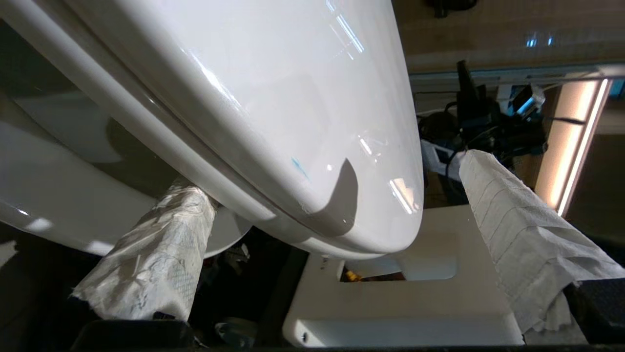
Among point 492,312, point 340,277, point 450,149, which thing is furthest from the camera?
point 450,149

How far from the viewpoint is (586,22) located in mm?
1102

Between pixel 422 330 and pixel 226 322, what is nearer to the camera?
pixel 422 330

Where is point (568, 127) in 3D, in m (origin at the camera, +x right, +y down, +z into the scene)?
(1.021, -0.215, 1.238)

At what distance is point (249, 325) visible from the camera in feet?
1.48

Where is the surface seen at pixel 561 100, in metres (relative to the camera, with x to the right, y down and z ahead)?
(0.950, -0.307, 1.183)

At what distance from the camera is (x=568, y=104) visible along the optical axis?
46.46 inches

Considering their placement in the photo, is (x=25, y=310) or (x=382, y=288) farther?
(x=25, y=310)

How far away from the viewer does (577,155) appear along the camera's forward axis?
1.29 metres

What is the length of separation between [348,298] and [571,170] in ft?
4.78

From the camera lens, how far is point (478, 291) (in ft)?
1.02

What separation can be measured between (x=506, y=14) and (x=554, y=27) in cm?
17.2

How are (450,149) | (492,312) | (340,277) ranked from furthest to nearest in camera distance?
(450,149), (340,277), (492,312)

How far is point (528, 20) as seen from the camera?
3.783ft

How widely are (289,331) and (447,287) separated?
0.19 meters

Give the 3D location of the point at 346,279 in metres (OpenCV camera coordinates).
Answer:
(0.052, 0.141, 0.460)

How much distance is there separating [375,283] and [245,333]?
0.697 ft

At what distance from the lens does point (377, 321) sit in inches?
13.81

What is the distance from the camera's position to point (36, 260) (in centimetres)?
52.0

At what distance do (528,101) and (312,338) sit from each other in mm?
476

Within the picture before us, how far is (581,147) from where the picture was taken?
127.1 cm

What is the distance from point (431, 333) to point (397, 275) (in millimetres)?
106
